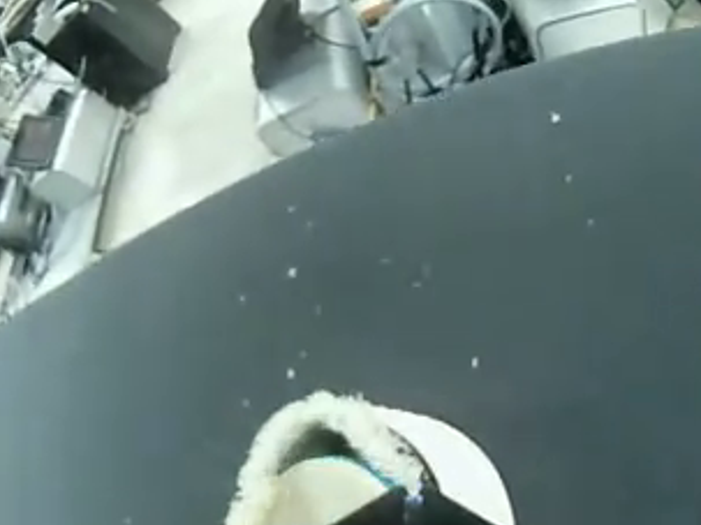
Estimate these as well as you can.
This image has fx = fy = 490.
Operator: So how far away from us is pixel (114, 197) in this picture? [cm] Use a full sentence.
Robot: In this image, the depth of pixel (114, 197) is roughly 173.7 centimetres.
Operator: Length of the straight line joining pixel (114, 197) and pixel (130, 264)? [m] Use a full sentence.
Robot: As the crow flies, pixel (114, 197) to pixel (130, 264) is 1.677 metres.
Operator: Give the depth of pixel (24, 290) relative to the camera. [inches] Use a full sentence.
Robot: The range from the camera to pixel (24, 290) is 71.2 inches.
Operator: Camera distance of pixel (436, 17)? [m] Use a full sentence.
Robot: The depth of pixel (436, 17) is 0.888 metres.
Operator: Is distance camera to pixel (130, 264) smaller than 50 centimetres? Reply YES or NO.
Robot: YES
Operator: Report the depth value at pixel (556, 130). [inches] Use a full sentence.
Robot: The z-distance from the camera to pixel (556, 130) is 6.9 inches.
